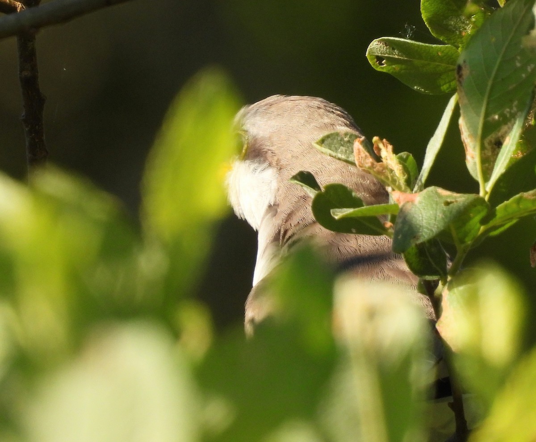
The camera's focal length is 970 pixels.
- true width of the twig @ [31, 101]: 0.006 m.
